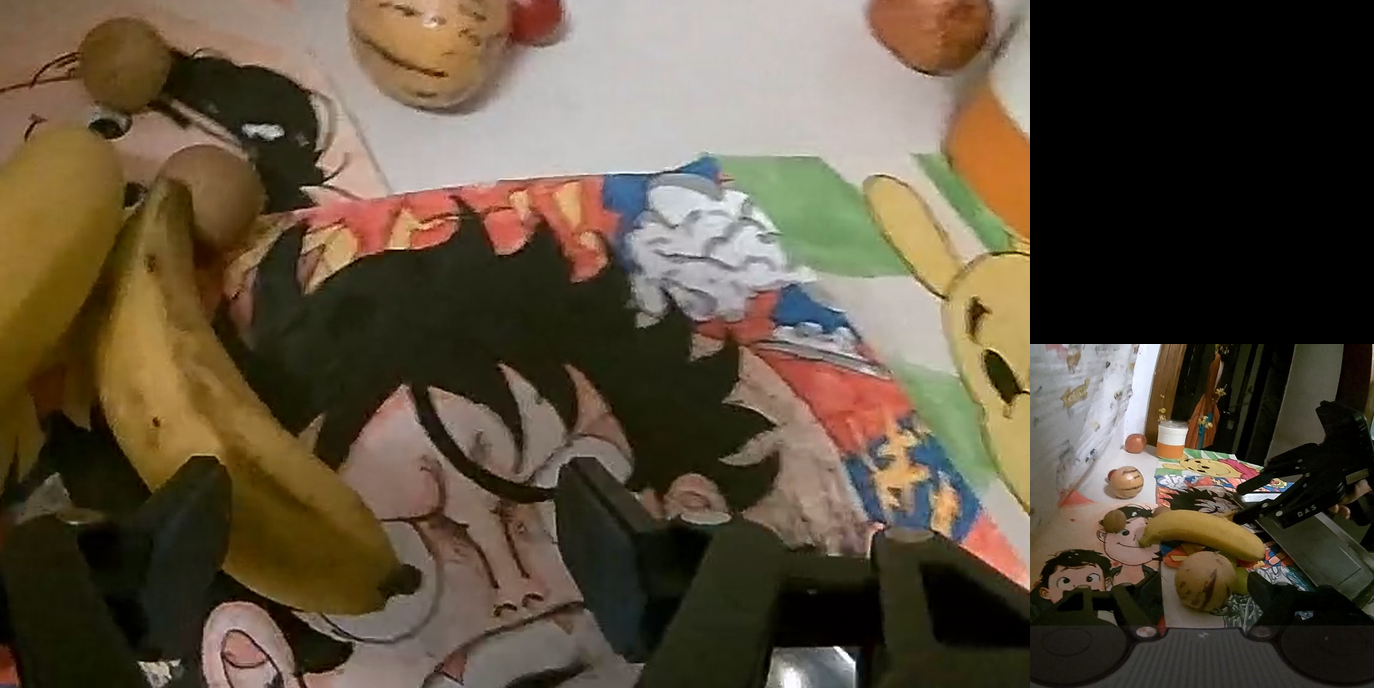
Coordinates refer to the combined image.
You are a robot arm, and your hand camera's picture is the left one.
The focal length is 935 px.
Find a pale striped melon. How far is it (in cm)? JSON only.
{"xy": [429, 25], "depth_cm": 27.4}
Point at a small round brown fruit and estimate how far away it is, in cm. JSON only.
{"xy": [205, 193], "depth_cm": 23.4}
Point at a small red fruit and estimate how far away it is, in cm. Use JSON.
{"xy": [535, 2], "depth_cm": 33.4}
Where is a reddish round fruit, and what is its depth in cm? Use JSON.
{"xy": [931, 13], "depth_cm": 40.2}
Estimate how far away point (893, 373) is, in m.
0.258
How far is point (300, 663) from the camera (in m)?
0.180
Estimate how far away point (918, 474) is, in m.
0.236
